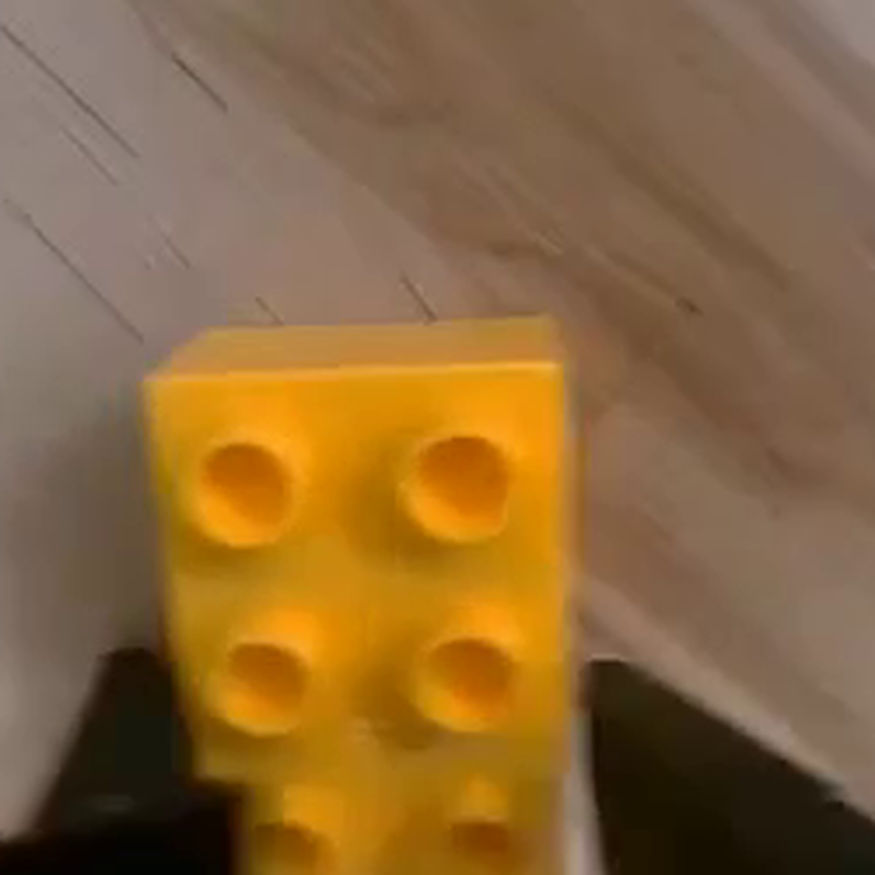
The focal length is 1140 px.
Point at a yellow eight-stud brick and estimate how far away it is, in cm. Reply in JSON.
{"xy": [365, 635], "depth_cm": 8.6}
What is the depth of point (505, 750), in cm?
8.9
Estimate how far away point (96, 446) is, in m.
0.11
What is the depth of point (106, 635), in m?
0.12
